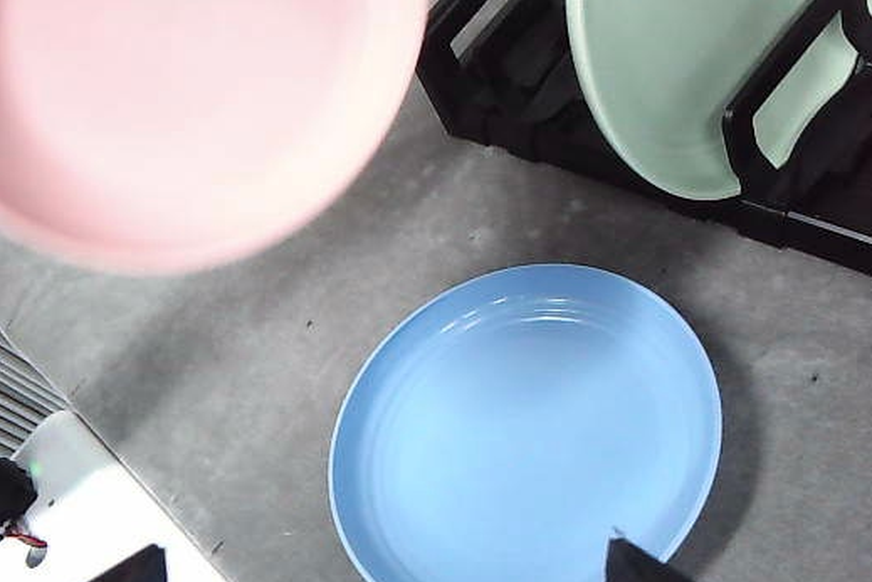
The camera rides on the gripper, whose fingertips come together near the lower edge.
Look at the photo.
Please give the horizontal and the vertical move that line up the jaws with the black plate rack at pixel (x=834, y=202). A rough figure will do.
right: 217mm, then up: 21mm
Please give the horizontal and the vertical move that line up the jaws with the pink plate at pixel (x=147, y=126). A rough figure will do.
left: 99mm, then up: 58mm
Does the TCP fall short of the blue plate at pixel (x=531, y=421) after 140mm along its heading? (Y/N)
Y
Relative to where the hand is now, is the blue plate at pixel (x=531, y=421) left or right?
right
How much further along its pointing direction must the tool tip go to reach the level of the pink plate at pixel (x=147, y=126)? A rough figure will do.
226mm
how far forward along the approach axis is the black plate rack relative to the finger tips
A rough figure will do.
272mm
